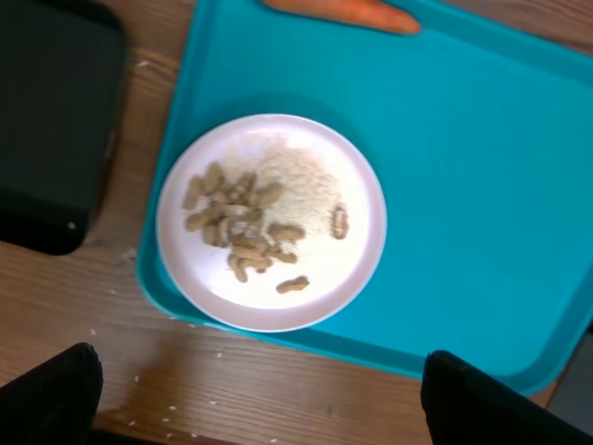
Q1. Suppose a hand presses on the camera-view left side of the carrot and shoves it sideways; will the carrot go toward the gripper or away from the gripper?
A1. away from the gripper

Q2. Is the right half of the image free of the carrot?
A2. no

